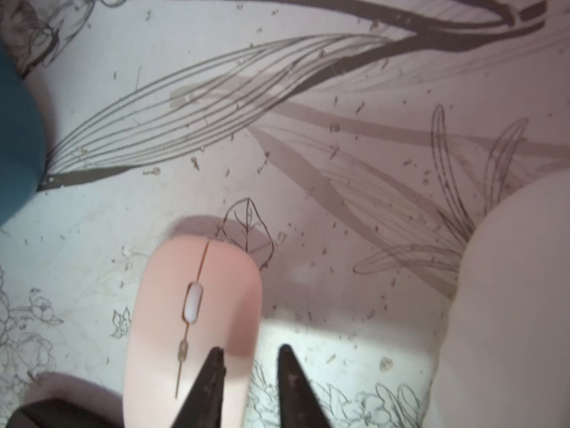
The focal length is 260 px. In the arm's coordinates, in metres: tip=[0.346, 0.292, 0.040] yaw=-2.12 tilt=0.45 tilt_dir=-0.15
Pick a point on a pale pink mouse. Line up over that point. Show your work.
Pale pink mouse: pixel (192, 331)
Spot straight below the gripper: (257, 345)
Offset right in the picture ≈ -0.026 m
Offset up in the picture ≈ 0.006 m
Picture right, in the arm's axes = (cos(yaw), sin(yaw)) = (cos(-2.12), sin(-2.12)) = (-0.522, -0.853)
Picture up, in the arm's axes = (-sin(yaw), cos(yaw)) = (0.853, -0.522)
Move = offset right · picture right + offset up · picture up = -0.026 · (-0.522, -0.853) + 0.006 · (0.853, -0.522) = (0.019, 0.019) m
Target = tip + move = (0.346, 0.292) + (0.019, 0.019) = (0.365, 0.311) m
Length of the move = √(0.019² + 0.019²) = 0.027 m
Lined up before the move (within 0.02 m)? 0.027 ≥ 0.02, so no
